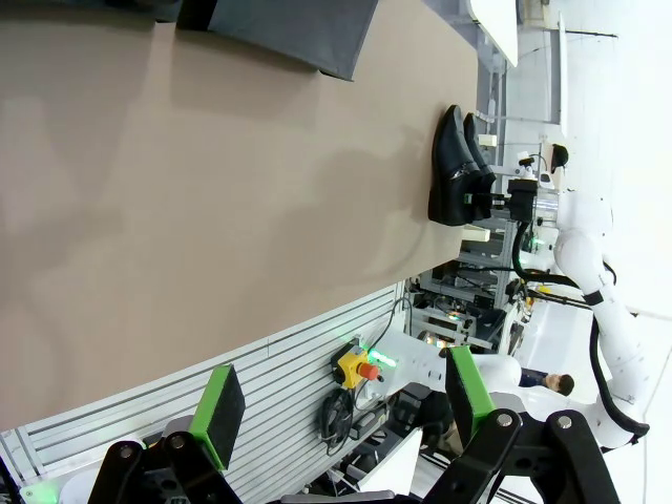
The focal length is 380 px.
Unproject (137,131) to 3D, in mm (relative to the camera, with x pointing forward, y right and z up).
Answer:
(312, -188, 119)

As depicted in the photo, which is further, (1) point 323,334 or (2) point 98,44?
(1) point 323,334

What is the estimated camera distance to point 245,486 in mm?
746

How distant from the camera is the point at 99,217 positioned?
30.2 cm

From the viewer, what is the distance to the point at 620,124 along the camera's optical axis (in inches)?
117.30

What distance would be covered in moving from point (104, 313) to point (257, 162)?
0.797ft

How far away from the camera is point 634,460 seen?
90.81 inches

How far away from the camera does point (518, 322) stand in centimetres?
294.7

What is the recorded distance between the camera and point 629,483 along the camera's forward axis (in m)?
2.176

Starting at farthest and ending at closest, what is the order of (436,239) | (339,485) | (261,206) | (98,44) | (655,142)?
1. (655,142)
2. (339,485)
3. (436,239)
4. (261,206)
5. (98,44)

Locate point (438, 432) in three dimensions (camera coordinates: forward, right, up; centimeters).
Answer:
(268.0, 77.8, -133.9)

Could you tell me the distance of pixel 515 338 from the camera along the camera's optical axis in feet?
9.695

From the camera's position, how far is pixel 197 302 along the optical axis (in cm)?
41.4

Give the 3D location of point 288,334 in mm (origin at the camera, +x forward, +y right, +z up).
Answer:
(761, -100, -154)

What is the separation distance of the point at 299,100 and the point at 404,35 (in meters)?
0.312

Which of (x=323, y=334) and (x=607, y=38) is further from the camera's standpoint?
(x=607, y=38)

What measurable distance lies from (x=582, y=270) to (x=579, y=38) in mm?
4095

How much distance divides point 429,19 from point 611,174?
11.727 ft

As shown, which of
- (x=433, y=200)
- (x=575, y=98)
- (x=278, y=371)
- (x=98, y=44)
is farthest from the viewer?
(x=575, y=98)

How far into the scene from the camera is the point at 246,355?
67.7 centimetres

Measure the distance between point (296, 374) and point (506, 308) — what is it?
7.530 ft

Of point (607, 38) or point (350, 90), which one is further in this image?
point (607, 38)

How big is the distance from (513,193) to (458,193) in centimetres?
12.4
